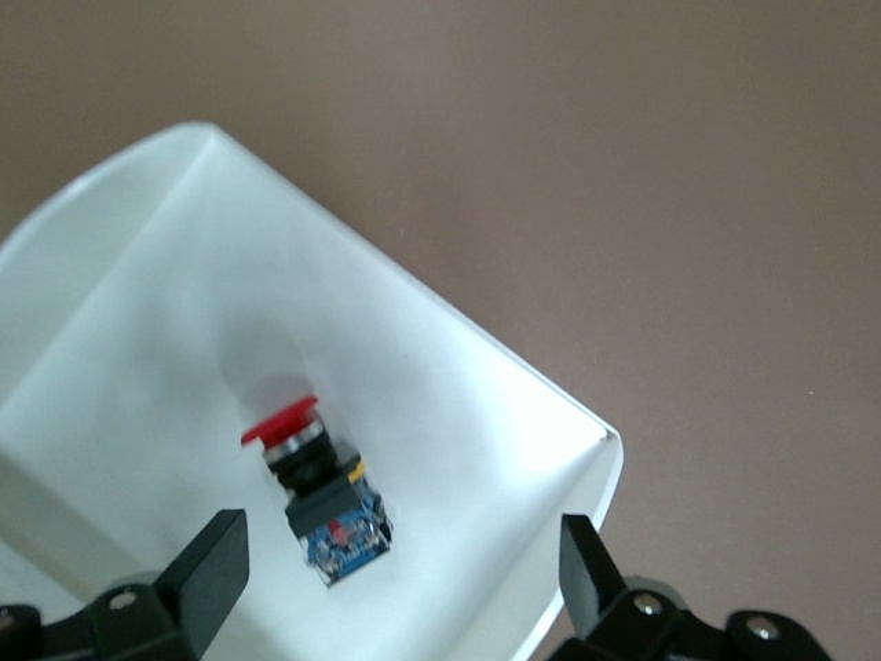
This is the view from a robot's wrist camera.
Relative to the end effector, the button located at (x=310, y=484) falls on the left.
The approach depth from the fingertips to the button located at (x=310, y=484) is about 7.2 cm.
